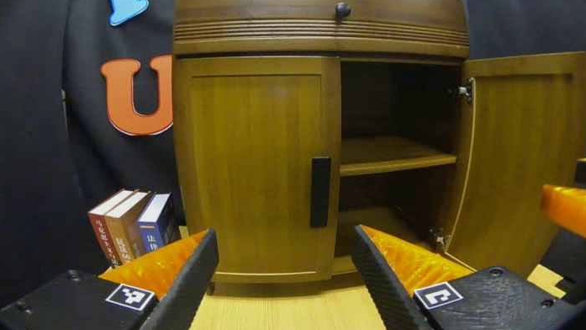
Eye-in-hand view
- How far does point x=249, y=110 lie from the point of view of this shot?
1. 10.5 inches 2. 7.3 inches 3. 15.3 inches 4. 22.2 inches
- 3
- Tell me how far it is between the books near x=131, y=226 and the shoe cabinet near x=319, y=18.
1. 21.2 inches 2. 34.0 inches
- 1
- How far into the scene is the books near x=131, y=226, counting from the camera?
1. 17.5 inches 2. 27.4 inches
- 1
- How far into the scene is point x=303, y=25, counting from the camera?
1. 13.9 inches 2. 7.5 inches 3. 48.3 inches 4. 25.9 inches
- 1
- Tell me how far into the scene point x=493, y=166 sits, measured from the camera.
1. 14.5 inches 2. 31.2 inches
- 1
- How far is point x=482, y=235 located from point x=383, y=27?
1. 46.2 inches 2. 18.2 inches 3. 29.0 inches 4. 73.7 inches
- 2
- how far away is point x=303, y=25 from point x=472, y=135
1. 14.5 inches 2. 8.8 inches
- 1
